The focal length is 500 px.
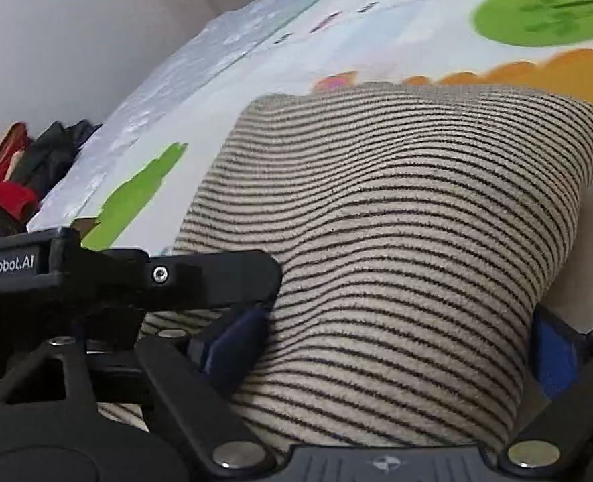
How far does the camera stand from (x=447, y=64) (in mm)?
345

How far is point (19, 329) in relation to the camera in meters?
0.152

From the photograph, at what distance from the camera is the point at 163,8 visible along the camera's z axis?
6.191 ft

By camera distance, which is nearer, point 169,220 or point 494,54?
point 494,54

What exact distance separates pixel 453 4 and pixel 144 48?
1.693 m

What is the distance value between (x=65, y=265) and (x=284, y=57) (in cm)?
59.1

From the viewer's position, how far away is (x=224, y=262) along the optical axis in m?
0.160

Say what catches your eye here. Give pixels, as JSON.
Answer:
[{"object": "garment", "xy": [394, 218]}]

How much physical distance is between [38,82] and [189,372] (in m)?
1.834

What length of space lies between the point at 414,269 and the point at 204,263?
0.076m

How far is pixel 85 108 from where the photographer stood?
5.558 ft

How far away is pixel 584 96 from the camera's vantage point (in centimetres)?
22.8

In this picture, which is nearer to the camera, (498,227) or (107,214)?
(498,227)

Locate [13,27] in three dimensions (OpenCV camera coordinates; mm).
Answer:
(-1055, -709, 1468)

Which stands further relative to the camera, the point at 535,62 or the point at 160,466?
the point at 535,62

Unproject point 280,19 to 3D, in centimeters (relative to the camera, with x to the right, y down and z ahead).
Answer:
(-4.5, -45.0, 96.0)

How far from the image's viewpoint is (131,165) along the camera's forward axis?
2.366ft

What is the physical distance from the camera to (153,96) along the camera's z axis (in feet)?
3.967
